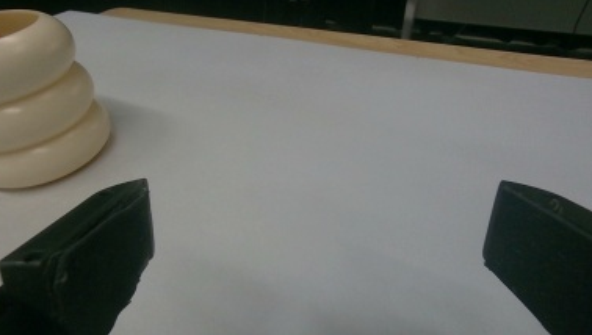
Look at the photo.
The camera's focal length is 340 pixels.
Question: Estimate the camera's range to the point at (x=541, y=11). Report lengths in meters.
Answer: Approximately 1.429 meters.

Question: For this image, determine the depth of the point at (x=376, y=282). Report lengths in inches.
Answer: Approximately 6.9 inches.

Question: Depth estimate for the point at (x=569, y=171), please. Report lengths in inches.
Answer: Approximately 9.2 inches.

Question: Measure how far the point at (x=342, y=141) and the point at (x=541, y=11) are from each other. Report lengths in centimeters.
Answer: Approximately 162.8 centimeters.

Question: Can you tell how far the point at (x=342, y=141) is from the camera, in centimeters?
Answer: Approximately 26.8 centimeters.

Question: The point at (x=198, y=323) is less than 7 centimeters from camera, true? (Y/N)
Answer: N.

